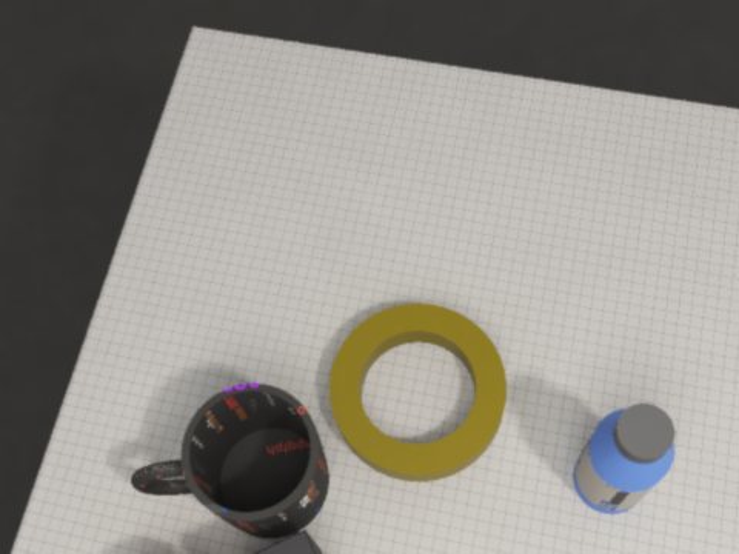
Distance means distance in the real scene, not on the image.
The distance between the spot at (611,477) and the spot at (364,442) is 16.1 centimeters.
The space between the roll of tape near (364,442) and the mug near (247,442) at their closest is 1.5 centimeters.
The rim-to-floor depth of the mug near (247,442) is 8.0 centimeters.
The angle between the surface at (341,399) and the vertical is 90°.
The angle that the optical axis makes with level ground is 67°.
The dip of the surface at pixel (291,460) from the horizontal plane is 0°.
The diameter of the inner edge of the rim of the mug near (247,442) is 7.1 centimeters.
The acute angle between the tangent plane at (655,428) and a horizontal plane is 0°.
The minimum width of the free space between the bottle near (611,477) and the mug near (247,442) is 15.5 centimeters.
